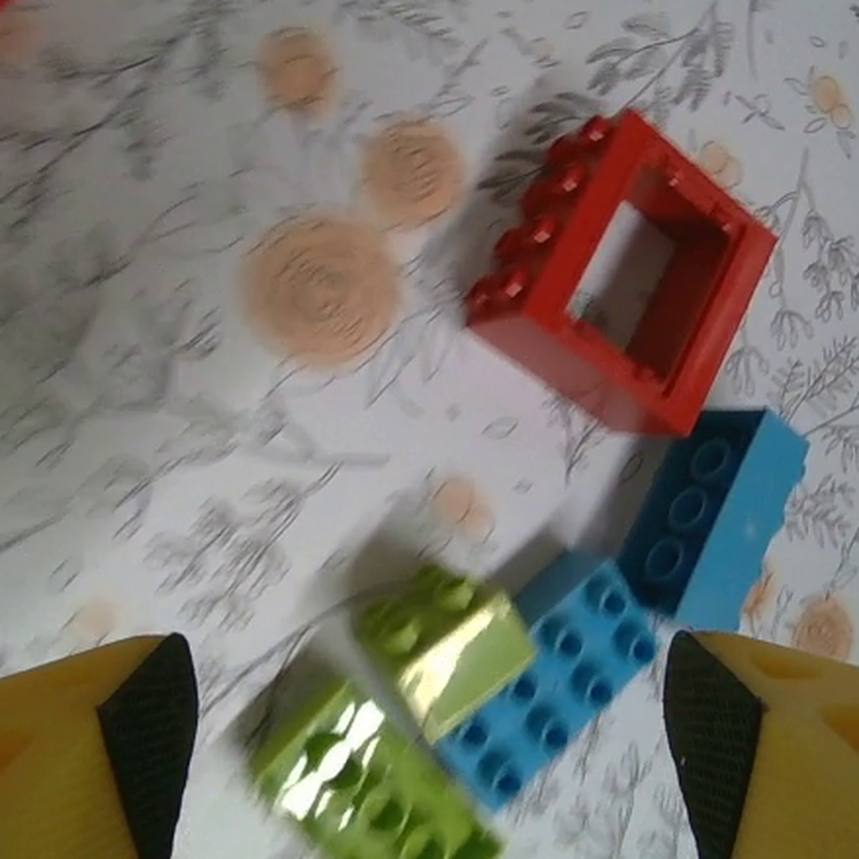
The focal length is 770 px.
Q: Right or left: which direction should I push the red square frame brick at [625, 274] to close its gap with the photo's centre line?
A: left
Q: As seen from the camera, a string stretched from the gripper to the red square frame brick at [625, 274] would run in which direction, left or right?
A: right
